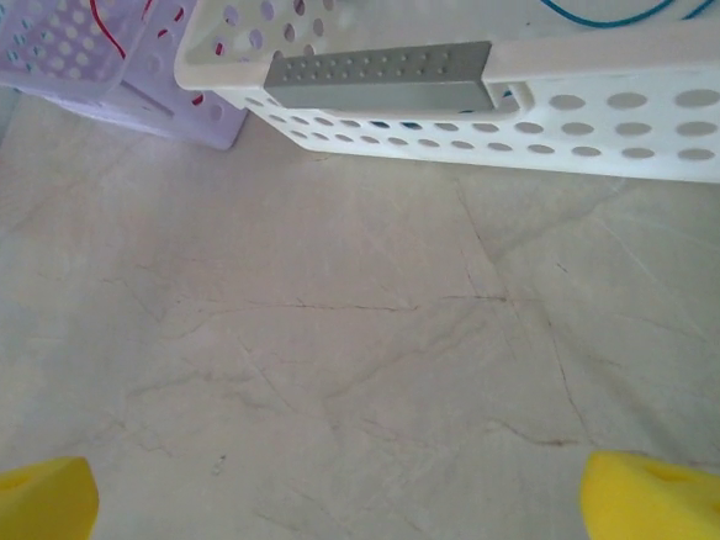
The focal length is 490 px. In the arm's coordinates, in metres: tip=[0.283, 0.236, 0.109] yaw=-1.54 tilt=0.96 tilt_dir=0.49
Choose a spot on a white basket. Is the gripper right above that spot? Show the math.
White basket: at (628, 101)
Where the gripper would land: (488, 479)
Offset right in the image ≈ 0.065 m
Offset up in the image ≈ 0.088 m
Image right, in the arm's axes = (cos(yaw), sin(yaw)) = (cos(-1.54), sin(-1.54)) = (0.031, -1.000)
Image up, in the arm's axes = (-sin(yaw), cos(yaw)) = (1.000, 0.031)
Move = offset right · image right + offset up · image up = 0.065 · (0.031, -1.000) + 0.088 · (1.000, 0.031) = (0.090, -0.062) m
Target = tip + move = (0.283, 0.236) + (0.090, -0.062) = (0.373, 0.174) m
Length of the move = √(0.090² + (-0.062)²) = 0.109 m
Lined up (within 0.02 m)? 0.109 ≥ 0.02, so no
